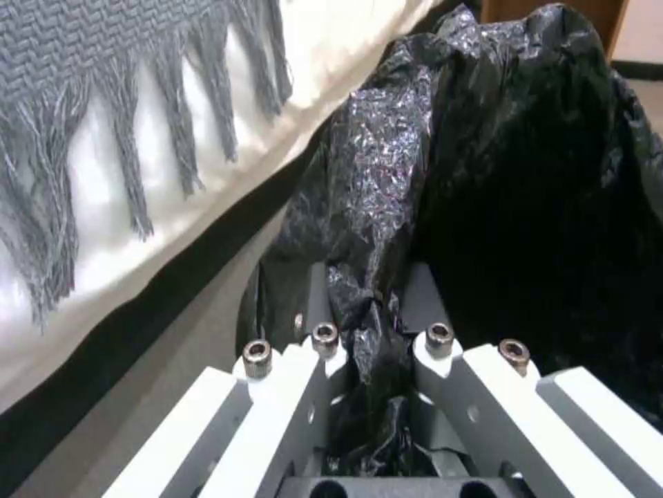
closer to camera (the spot at pixel column 588, row 152 vs the grey fringed throw @ column 90, row 41) ... The spot at pixel column 588, row 152.
distant one of the spot at pixel column 130, row 337, the spot at pixel column 85, row 325 ... The spot at pixel column 130, row 337.
nearer the camera, the spot at pixel column 544, row 308 or the spot at pixel column 239, row 277 ... The spot at pixel column 544, row 308.
range to the spot at pixel column 264, row 437 ... 7.1 cm.
